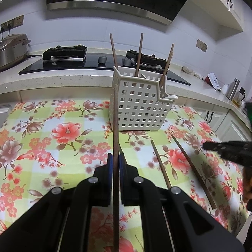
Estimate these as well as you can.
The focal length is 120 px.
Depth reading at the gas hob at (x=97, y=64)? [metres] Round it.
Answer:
0.43 m
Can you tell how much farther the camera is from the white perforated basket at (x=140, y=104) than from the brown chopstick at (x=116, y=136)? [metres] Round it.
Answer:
0.11 m
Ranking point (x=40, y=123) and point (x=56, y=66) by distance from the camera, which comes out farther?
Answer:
Point (x=56, y=66)
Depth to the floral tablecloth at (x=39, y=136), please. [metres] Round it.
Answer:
0.24 m
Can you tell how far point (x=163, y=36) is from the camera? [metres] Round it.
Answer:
0.78 m
